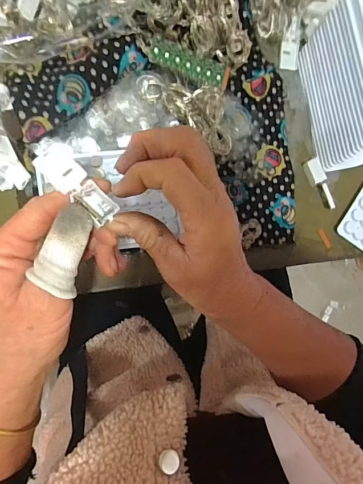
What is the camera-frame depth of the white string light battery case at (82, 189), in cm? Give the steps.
Edges: (41, 148), (106, 224)
Actual size across the line of sight ≈ 6.3 cm
Size in pixels = √((106 − 41)² + (224 − 148)²) = 100 px
Focal length ≈ 360 px
Depth = focal length × actual size / size in pixels = 360 × 6.3 / 100 = 22.7 cm
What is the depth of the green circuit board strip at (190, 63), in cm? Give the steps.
Edges: (147, 48), (224, 81)
Actual size across the line of sight ≈ 7.5 cm
Size in pixels = √((224 − 147)² + (81 − 48)²) = 84 px
Depth = focal length × actual size / size in pixels = 360 × 7.5 / 84 = 32.1 cm
